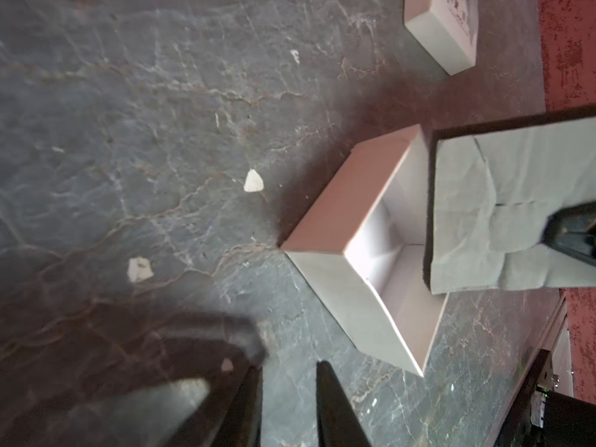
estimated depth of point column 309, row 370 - 120 millimetres
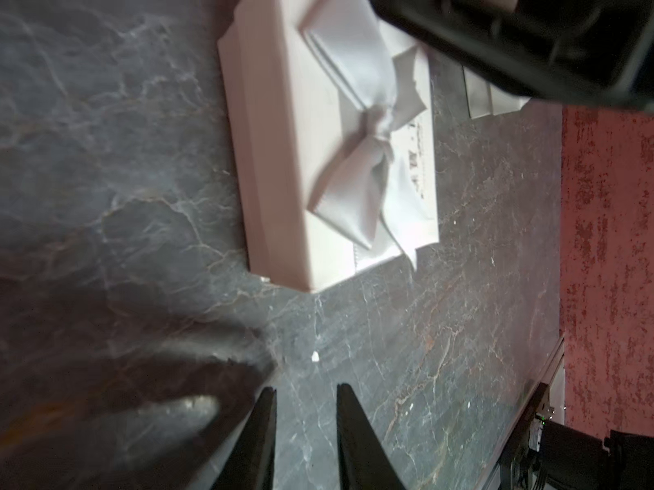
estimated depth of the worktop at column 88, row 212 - 64 millimetres
